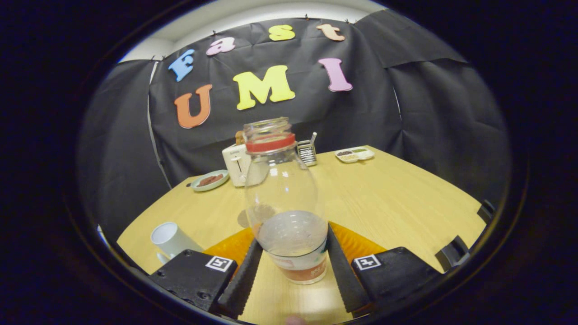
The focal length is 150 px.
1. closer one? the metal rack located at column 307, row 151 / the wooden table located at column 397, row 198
the wooden table
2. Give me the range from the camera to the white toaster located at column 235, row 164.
0.483 metres
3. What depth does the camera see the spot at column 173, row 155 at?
0.853 metres
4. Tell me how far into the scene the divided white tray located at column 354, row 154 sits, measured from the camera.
0.591 metres
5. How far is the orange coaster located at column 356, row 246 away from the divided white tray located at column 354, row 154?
0.560 metres
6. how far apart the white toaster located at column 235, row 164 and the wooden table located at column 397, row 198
0.502 metres
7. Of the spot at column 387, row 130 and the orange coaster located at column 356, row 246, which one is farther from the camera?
the spot at column 387, row 130
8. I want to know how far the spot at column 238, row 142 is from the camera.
0.526 metres
